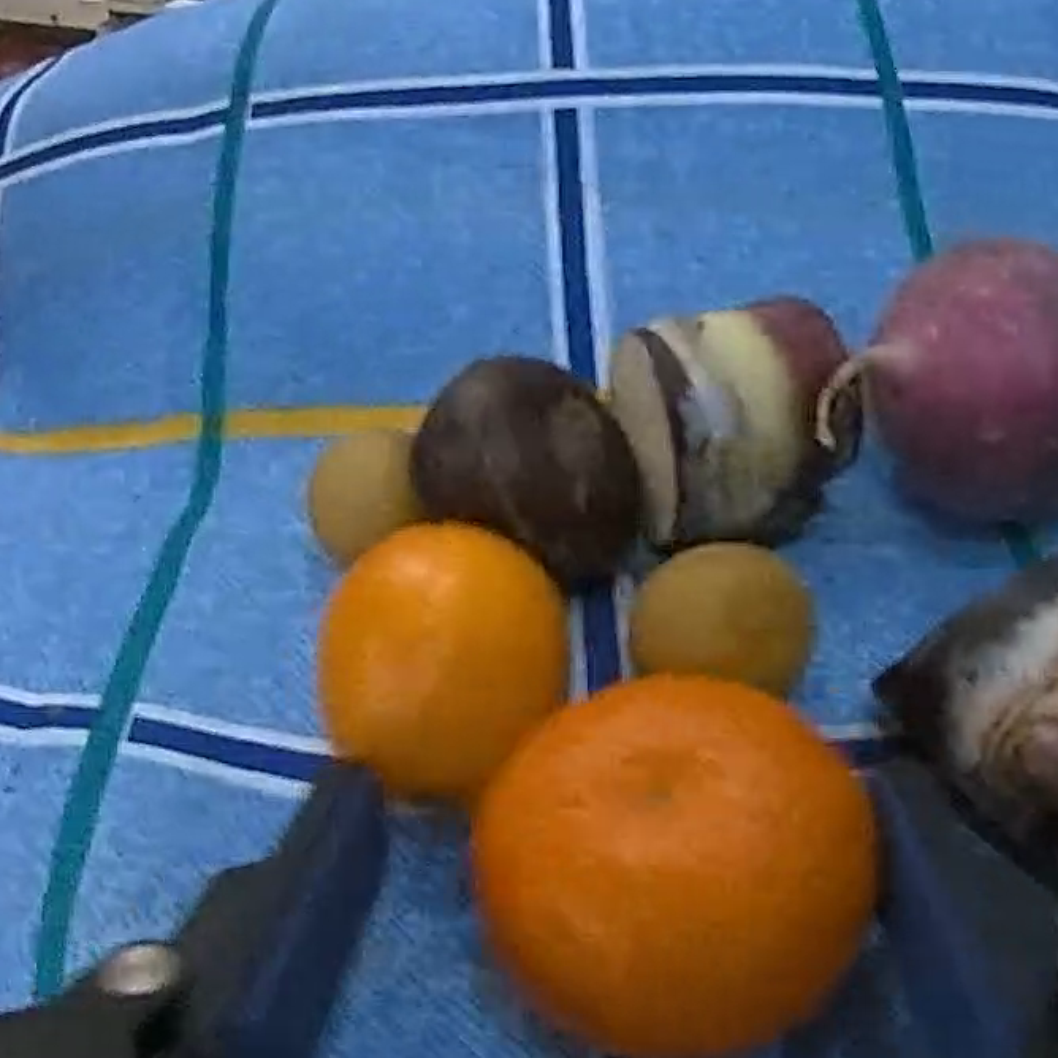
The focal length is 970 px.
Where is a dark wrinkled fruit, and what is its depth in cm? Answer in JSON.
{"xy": [518, 453], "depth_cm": 14.5}
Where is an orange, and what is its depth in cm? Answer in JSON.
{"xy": [667, 852], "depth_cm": 9.3}
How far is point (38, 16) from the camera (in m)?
2.767
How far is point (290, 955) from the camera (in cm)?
8.1
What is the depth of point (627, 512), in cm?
15.0
